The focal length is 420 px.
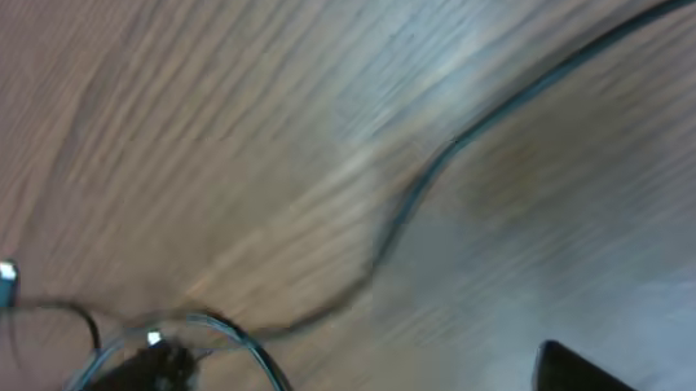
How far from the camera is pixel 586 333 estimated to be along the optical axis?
18.5 centimetres

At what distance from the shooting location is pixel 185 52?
0.212 m

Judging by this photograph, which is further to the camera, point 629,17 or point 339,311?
point 339,311

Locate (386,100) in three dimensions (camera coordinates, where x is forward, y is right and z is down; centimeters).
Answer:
(18.7, 1.7, -4.2)

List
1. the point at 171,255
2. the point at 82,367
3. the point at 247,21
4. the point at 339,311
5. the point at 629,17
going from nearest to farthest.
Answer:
the point at 629,17 → the point at 247,21 → the point at 339,311 → the point at 171,255 → the point at 82,367

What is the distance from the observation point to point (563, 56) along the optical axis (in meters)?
0.161

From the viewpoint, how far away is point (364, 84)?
0.619ft

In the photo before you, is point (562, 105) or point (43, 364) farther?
point (43, 364)

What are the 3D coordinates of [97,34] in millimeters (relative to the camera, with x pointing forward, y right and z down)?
(226, -130, -84)

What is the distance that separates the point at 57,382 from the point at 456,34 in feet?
1.185

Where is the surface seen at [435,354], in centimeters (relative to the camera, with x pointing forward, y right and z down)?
(21.2, 4.5, 8.2)

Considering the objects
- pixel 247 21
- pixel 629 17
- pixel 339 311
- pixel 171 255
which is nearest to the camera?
pixel 629 17

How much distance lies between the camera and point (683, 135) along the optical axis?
6.10 inches

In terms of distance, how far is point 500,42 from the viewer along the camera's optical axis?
0.167 meters

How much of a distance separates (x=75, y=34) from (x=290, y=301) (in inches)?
7.17

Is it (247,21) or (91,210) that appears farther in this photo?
(91,210)

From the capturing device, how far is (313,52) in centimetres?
19.2

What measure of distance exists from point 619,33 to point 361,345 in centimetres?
18.5

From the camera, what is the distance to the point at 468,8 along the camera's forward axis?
0.168m

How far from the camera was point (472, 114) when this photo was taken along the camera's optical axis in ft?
0.582

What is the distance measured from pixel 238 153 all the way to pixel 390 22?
98 millimetres

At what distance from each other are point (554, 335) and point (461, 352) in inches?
1.79

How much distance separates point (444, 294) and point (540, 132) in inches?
3.44
